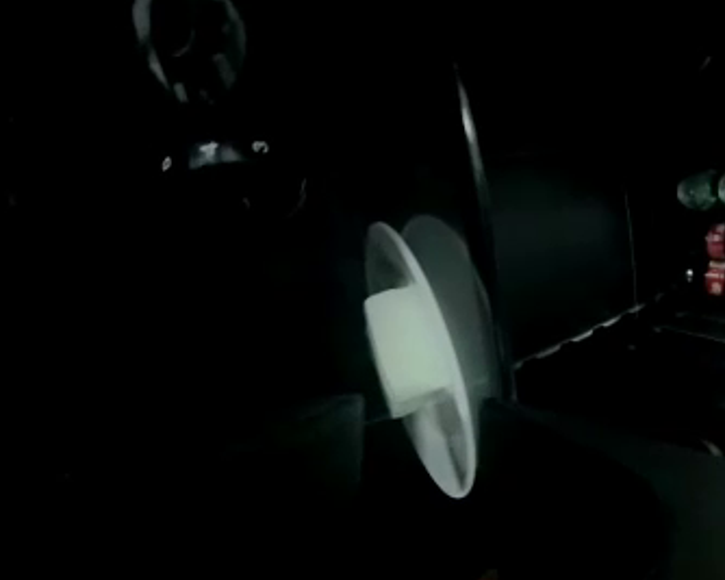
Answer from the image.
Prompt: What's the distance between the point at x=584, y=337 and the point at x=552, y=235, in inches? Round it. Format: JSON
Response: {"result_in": 7}

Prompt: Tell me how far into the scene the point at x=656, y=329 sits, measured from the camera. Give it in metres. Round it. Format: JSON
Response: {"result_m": 0.37}

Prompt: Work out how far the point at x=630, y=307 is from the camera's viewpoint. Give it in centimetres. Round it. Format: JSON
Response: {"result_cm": 43}

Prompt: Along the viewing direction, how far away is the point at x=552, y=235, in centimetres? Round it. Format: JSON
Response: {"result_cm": 38}

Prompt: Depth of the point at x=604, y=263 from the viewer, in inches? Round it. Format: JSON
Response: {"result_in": 16}

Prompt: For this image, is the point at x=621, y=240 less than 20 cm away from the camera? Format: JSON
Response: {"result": false}

